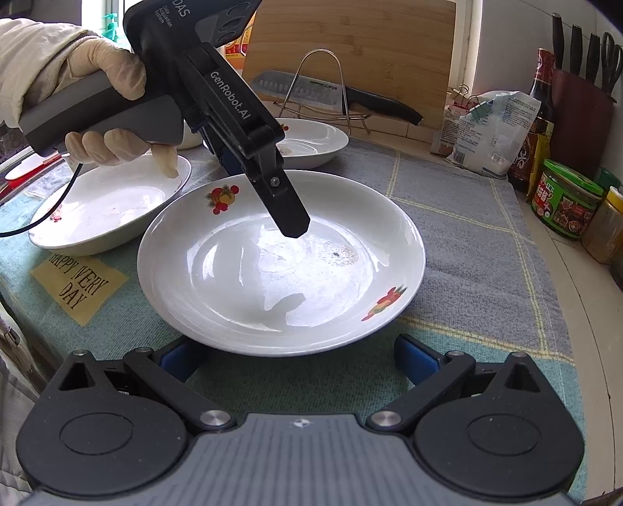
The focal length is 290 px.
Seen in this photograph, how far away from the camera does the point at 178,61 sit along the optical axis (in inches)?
4.56

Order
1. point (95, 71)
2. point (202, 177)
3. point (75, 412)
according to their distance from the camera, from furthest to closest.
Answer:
point (202, 177) → point (95, 71) → point (75, 412)

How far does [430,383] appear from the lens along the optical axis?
2.79 inches

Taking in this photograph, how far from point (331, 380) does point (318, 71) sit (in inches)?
17.73

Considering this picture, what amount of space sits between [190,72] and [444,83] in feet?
1.315

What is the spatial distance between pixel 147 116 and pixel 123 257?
0.115 meters

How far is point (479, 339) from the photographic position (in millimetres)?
168

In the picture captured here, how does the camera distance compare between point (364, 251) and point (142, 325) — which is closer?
point (142, 325)

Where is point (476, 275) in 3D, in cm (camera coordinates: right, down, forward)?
(13.7, 1.0, 21.4)

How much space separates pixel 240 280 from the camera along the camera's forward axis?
0.193m

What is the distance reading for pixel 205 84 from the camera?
0.112 meters

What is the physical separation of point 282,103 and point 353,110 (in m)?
0.130

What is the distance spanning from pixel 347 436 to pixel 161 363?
72 mm

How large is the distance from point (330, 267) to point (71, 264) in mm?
222

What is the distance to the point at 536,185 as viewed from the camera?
0.321 meters

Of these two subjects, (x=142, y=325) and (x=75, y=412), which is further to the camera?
(x=142, y=325)

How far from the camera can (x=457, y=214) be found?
286 millimetres

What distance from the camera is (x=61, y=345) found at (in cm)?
13.9

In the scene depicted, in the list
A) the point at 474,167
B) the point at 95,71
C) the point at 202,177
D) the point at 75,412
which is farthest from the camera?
the point at 474,167

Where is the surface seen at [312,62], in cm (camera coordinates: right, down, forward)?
(0.7, -32.8, 40.0)

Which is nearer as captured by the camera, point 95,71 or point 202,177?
point 95,71

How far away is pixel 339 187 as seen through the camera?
24.3 cm

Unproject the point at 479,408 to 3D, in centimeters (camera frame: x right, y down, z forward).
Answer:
(4.0, 3.4, 5.4)
